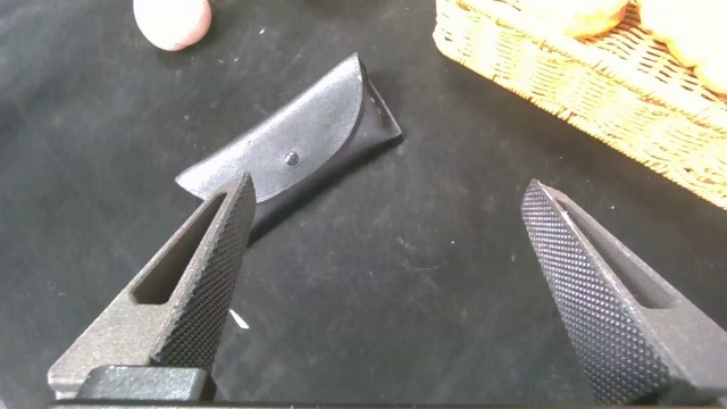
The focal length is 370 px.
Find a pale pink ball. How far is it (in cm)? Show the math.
Pixel: (173, 21)
Edges: (139, 25), (209, 25)
Size in the image = 209 - 139 = 70 px
True size: about 6.6 cm
Depth = focal length * true size / size in the image = 370 * 6.6 / 70 = 34.9 cm
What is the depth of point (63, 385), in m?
0.064
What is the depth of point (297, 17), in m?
0.349
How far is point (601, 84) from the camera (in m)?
0.217
